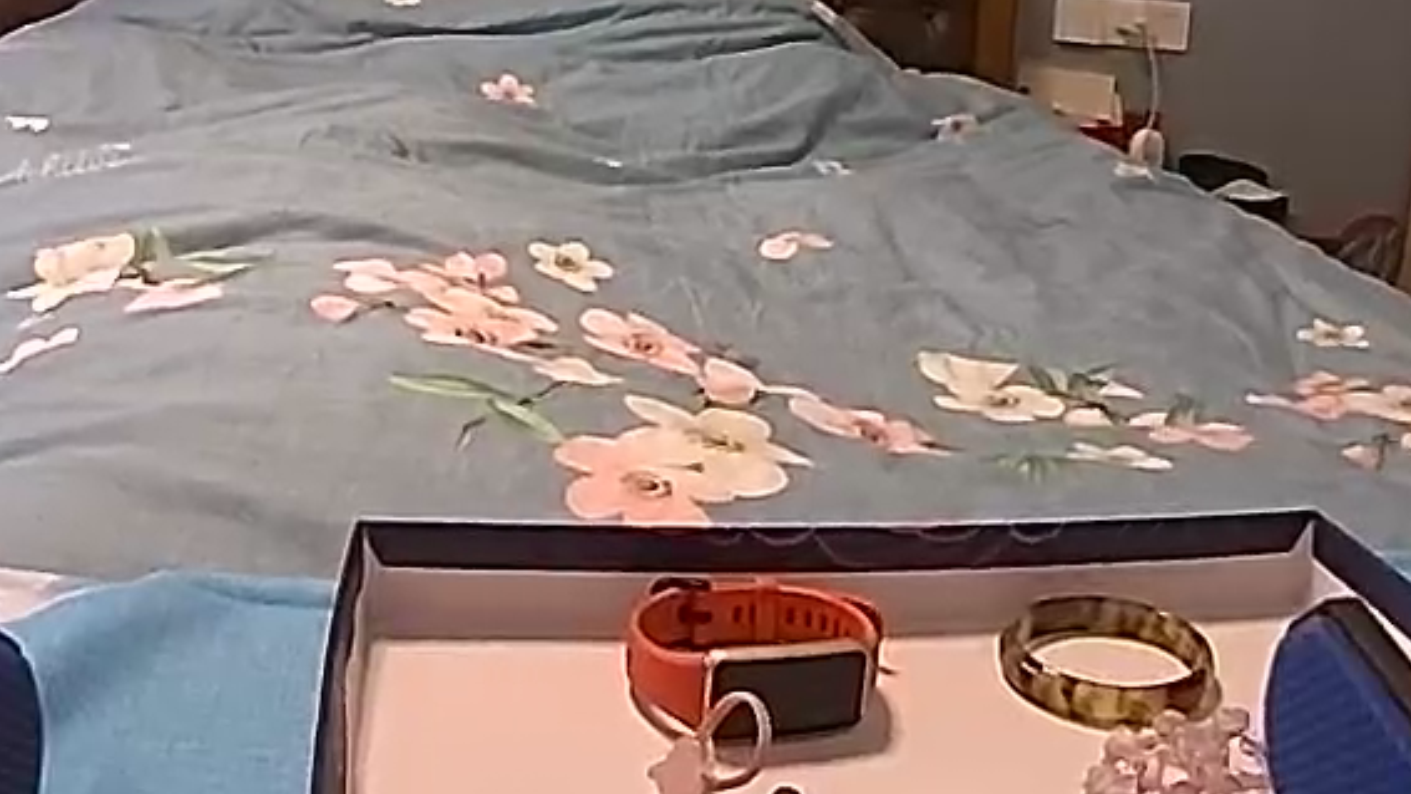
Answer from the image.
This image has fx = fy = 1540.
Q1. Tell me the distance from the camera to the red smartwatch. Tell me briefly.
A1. Around 36.4cm.

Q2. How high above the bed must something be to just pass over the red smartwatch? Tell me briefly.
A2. It reaches 2.4cm.

